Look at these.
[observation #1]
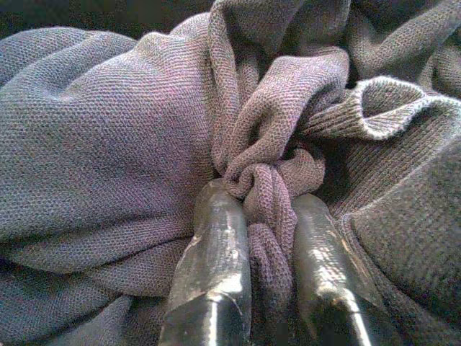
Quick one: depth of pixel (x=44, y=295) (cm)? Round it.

9

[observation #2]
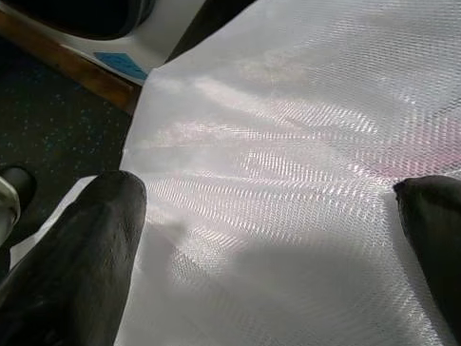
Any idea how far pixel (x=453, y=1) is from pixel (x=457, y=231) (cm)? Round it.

6

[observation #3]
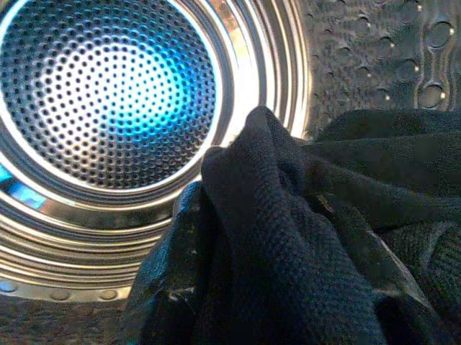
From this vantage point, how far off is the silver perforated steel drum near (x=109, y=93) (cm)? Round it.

46

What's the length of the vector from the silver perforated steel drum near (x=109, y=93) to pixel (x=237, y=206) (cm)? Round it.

47

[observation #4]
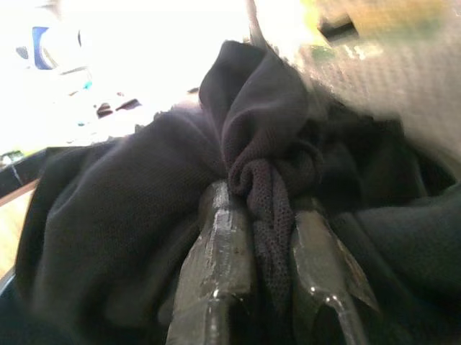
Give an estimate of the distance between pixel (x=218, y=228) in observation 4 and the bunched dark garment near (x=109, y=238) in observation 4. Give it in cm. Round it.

4

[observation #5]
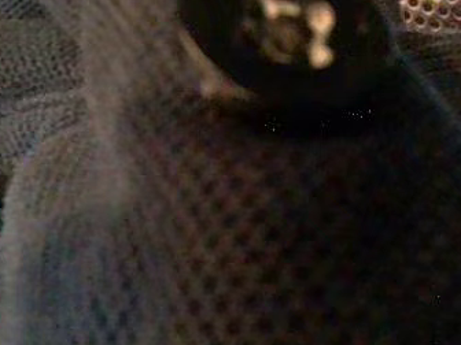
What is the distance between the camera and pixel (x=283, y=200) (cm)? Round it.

8

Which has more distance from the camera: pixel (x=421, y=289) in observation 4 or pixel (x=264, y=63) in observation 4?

pixel (x=264, y=63) in observation 4

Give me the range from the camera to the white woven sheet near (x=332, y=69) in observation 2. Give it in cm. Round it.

14

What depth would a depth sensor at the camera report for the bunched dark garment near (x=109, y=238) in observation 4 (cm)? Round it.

9

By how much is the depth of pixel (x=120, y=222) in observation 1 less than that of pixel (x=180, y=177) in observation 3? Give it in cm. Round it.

44

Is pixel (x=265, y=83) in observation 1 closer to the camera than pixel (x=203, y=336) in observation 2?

Yes.

